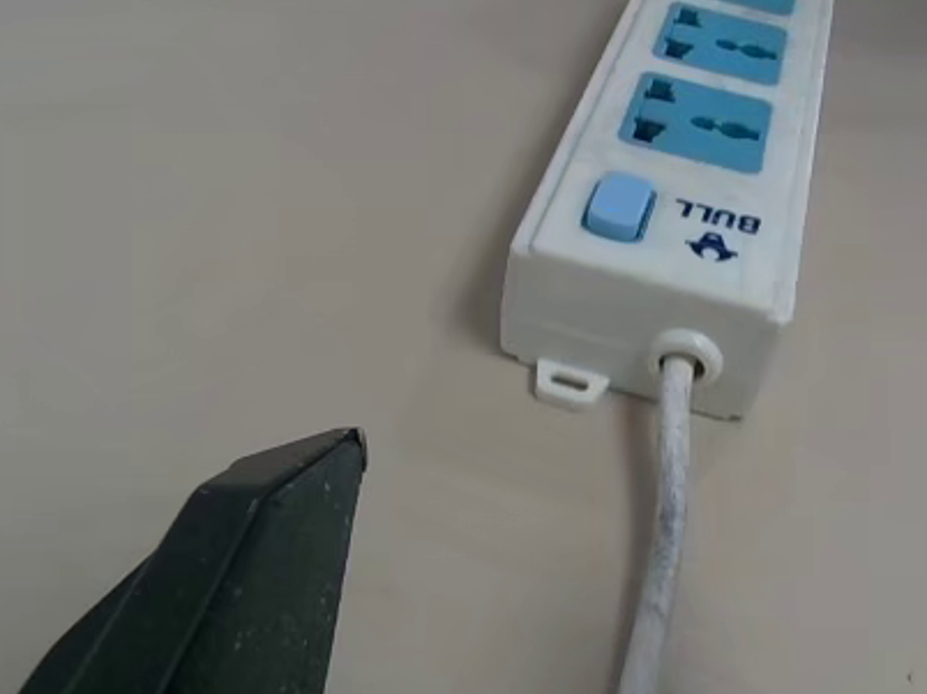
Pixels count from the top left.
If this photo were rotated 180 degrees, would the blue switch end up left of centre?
Yes.
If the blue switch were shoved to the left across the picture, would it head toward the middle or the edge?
The middle.
